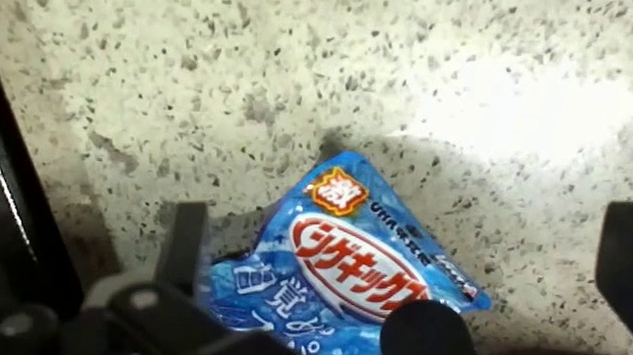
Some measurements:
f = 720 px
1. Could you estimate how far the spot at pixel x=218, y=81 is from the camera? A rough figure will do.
~0.26 m
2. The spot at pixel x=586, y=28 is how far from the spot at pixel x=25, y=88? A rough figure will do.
~0.20 m
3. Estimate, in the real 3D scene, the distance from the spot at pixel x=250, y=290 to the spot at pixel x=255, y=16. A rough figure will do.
~0.10 m
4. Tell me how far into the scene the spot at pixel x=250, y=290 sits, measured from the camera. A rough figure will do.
~0.27 m
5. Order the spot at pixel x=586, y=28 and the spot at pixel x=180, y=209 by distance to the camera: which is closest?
The spot at pixel x=180, y=209
